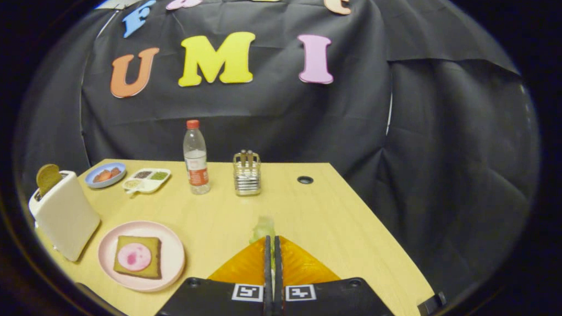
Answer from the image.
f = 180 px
measured depth of the spot at pixel (x=236, y=237)	324 mm
closest between the spot at pixel (x=266, y=184) and the spot at pixel (x=183, y=92)	the spot at pixel (x=266, y=184)
distance the spot at pixel (x=236, y=237) to the spot at pixel (x=337, y=69)	892 mm
the spot at pixel (x=337, y=69) depth estimate	744 mm
the spot at pixel (x=408, y=94) range from camera	619 mm
depth at the spot at pixel (x=344, y=83)	772 mm
distance camera to the spot at pixel (x=274, y=214)	413 mm
